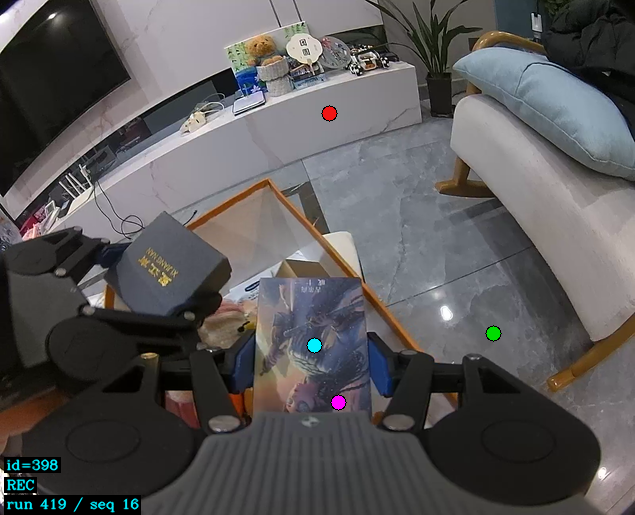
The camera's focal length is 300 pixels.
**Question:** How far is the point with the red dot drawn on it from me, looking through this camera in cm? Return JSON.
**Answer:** {"estimate_cm": 115.6}

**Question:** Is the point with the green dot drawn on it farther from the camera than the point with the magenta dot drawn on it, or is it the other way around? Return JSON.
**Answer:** {"estimate": "point with the green dot drawn on it"}

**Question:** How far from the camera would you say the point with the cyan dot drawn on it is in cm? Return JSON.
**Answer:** {"estimate_cm": 12.5}

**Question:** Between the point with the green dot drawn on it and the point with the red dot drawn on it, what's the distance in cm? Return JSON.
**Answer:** {"estimate_cm": 105.4}

